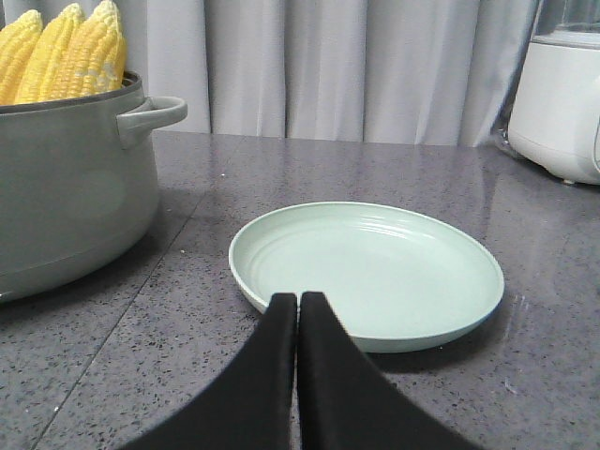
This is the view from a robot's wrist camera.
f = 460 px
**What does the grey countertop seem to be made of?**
Stone, like granite

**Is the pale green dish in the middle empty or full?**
Empty

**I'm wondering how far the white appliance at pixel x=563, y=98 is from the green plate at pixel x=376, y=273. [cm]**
37.8

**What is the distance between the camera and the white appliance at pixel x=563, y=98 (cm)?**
56.6

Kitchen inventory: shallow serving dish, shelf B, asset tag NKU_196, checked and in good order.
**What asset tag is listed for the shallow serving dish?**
NKU_196

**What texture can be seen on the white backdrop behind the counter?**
It has vertical folds or ridges running down it.

